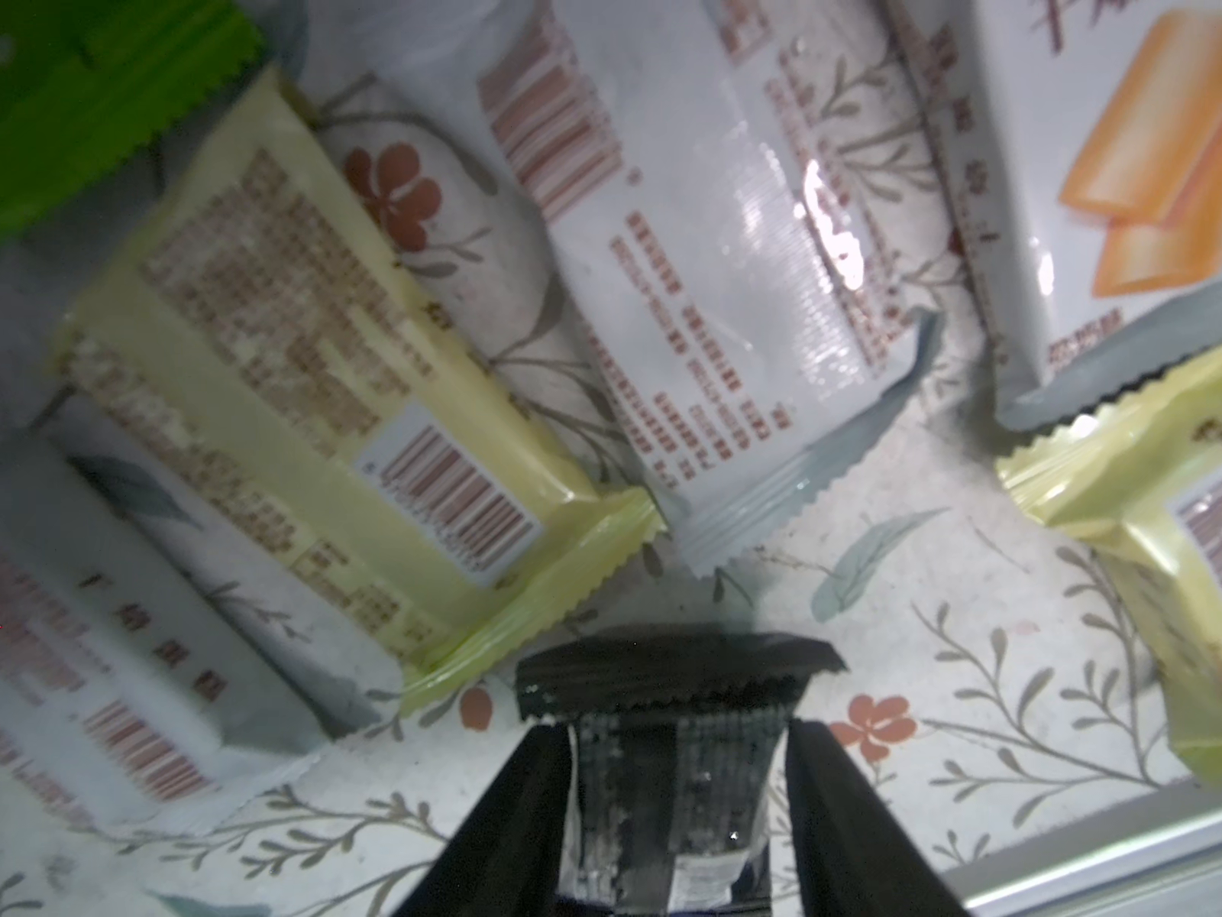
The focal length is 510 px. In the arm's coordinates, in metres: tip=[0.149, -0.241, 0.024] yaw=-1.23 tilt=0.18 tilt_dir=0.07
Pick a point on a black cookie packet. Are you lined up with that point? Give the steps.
Black cookie packet: pixel (676, 793)
Going straight down, the gripper lands at: (670, 749)
Error right in the picture: about 0.001 m
Error up in the picture: about -0.001 m
Picture right, in the arm's axes = (cos(yaw), sin(yaw)) = (cos(-1.23), sin(-1.23)) = (0.334, -0.942)
Picture up, in the arm's axes = (-sin(yaw), cos(yaw)) = (0.942, 0.334)
Move = error right * picture right + error up * picture up = 0.001 * (0.334, -0.942) + (-0.001) * (0.942, 0.334) = (-0.001, -0.001) m
Target = tip + move = (0.149, -0.241) + (-0.001, -0.001) = (0.148, -0.242) m
Length of the move = sqrt((-0.001)^2 + (-0.001)^2) = 0.001 m
Lined up (within 0.02 m)? 0.001 < 0.02, so yes
